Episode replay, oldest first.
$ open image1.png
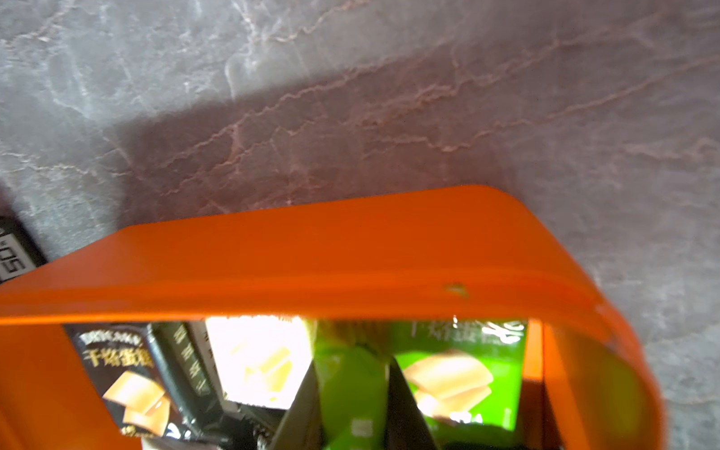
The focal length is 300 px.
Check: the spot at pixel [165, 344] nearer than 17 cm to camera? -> Yes.
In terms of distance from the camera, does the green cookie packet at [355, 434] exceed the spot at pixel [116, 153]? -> No.
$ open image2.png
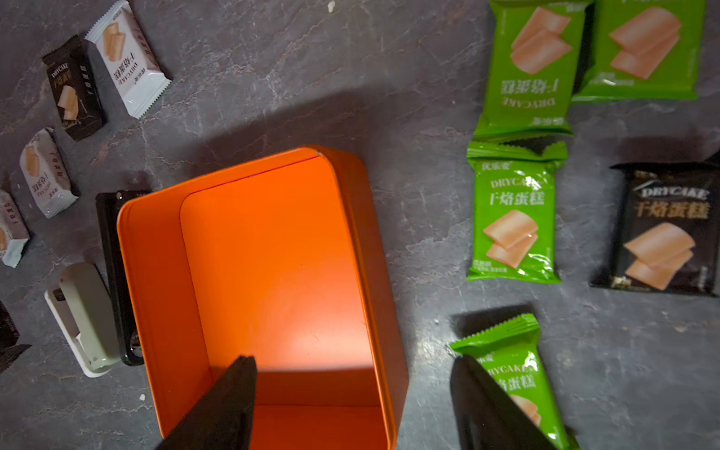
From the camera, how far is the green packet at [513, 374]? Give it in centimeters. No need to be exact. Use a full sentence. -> In camera coordinates, the green packet at [513, 374] has a depth of 20 cm.
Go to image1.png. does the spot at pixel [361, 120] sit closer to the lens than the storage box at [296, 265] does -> No.
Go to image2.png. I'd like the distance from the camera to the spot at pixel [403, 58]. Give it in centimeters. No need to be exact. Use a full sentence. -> The z-distance from the camera to the spot at pixel [403, 58] is 20 cm.
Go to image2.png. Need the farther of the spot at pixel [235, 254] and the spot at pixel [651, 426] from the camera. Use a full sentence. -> Looking at the spot at pixel [235, 254] and the spot at pixel [651, 426], the one further back is the spot at pixel [235, 254].
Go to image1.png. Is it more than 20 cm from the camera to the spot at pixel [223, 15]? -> No.
